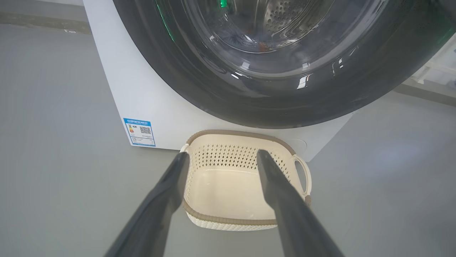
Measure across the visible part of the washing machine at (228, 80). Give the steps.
True span ≈ 55.3 cm
Endpoints: (107, 80), (404, 80)
Span in the image = 404 − 107 = 297 px
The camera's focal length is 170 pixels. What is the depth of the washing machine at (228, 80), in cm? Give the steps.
Depth = focal length × true span / span in the image = 170 × 55.3 / 297 = 31.7 cm
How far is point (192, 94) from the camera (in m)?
0.33
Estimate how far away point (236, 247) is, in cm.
38.4
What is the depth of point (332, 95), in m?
0.32
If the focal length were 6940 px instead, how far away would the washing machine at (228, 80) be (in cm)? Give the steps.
Depth = focal length × true span / span in the image = 6940 × 55.3 / 297 = 1292.2 cm
